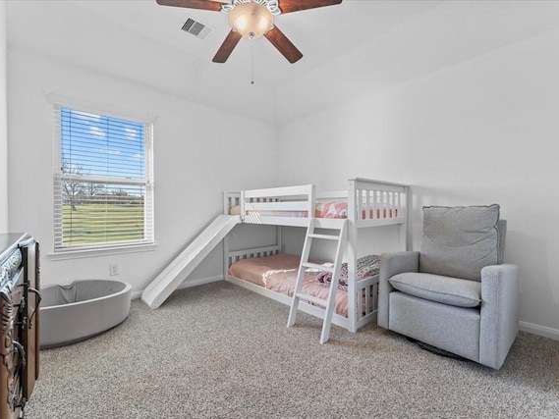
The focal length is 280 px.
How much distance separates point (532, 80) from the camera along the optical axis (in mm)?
2334

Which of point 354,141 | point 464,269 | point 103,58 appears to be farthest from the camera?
point 354,141

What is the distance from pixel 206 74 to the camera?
130 inches

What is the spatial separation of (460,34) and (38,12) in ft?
11.5

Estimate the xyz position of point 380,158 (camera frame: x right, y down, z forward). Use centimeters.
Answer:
(117, -59, 332)

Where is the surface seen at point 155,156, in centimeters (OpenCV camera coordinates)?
(-142, -61, 321)

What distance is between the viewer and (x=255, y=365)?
5.92 feet

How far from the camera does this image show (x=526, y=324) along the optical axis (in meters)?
2.38

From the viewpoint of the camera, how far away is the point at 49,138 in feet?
8.41

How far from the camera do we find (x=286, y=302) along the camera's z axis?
2.91m

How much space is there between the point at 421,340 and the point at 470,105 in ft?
6.92

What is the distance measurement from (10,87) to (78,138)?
0.61 meters

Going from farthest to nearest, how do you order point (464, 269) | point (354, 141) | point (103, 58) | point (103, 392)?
point (354, 141) → point (103, 58) → point (464, 269) → point (103, 392)

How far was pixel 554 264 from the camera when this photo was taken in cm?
226

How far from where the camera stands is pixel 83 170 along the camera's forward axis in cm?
278

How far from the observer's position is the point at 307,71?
3.43 m

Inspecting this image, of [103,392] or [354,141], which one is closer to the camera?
[103,392]

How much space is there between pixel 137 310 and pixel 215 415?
1702 millimetres

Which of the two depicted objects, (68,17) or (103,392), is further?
(68,17)

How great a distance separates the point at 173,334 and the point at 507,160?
10.2 ft

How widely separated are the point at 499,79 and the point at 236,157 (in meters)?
2.93

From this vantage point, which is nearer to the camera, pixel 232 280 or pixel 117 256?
pixel 117 256

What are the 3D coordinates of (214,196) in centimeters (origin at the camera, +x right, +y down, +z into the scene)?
(-87, -17, 376)
